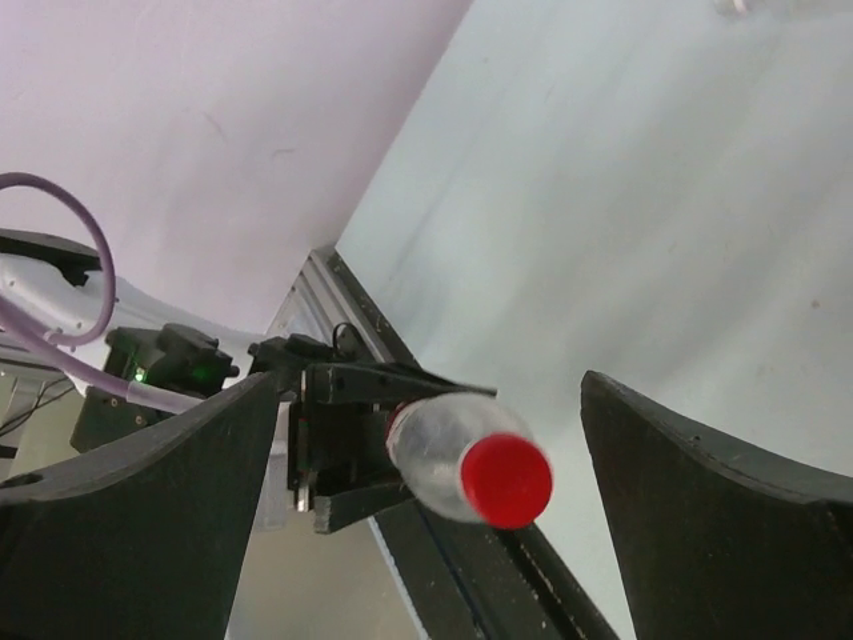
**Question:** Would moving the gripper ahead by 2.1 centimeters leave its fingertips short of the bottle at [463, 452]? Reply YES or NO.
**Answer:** NO.

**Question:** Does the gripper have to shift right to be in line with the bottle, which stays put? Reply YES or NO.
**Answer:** YES.

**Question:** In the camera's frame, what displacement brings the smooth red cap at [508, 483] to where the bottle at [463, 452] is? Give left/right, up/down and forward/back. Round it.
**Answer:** Left by 1 centimeter / up by 1 centimeter / forward by 2 centimeters.

